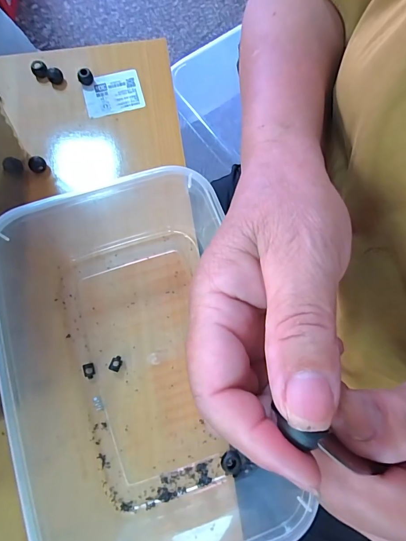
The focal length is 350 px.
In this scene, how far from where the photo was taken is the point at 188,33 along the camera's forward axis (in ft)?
3.301

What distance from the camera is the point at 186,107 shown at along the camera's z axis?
654 millimetres

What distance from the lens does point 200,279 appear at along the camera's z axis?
129 mm

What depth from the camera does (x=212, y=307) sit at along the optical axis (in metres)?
0.122

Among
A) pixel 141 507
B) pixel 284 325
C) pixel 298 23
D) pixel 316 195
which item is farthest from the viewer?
pixel 141 507

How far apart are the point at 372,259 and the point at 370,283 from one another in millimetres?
17

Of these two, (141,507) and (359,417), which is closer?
(359,417)

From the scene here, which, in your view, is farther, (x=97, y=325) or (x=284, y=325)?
(x=97, y=325)

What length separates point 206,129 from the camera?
648 mm

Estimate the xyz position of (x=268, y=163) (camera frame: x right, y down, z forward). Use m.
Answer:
(0.029, -0.047, 0.153)

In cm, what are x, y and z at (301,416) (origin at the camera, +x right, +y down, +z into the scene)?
(2.9, 4.2, 10.1)

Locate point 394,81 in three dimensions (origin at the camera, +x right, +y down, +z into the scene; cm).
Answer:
(8.6, -8.5, 15.6)

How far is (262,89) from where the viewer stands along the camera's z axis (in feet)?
0.628

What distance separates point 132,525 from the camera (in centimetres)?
25.8

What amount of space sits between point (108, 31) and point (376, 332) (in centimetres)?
114.9

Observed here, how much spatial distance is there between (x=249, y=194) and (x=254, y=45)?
140 mm

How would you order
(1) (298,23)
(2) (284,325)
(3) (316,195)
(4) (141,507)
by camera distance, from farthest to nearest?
1. (4) (141,507)
2. (1) (298,23)
3. (3) (316,195)
4. (2) (284,325)

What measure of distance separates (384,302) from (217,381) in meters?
0.155

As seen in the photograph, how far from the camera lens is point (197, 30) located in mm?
1010

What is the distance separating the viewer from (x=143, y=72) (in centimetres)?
37.2

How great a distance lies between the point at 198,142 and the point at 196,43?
551 mm

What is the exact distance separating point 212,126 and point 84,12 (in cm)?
73.1

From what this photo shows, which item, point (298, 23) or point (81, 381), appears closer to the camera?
point (298, 23)
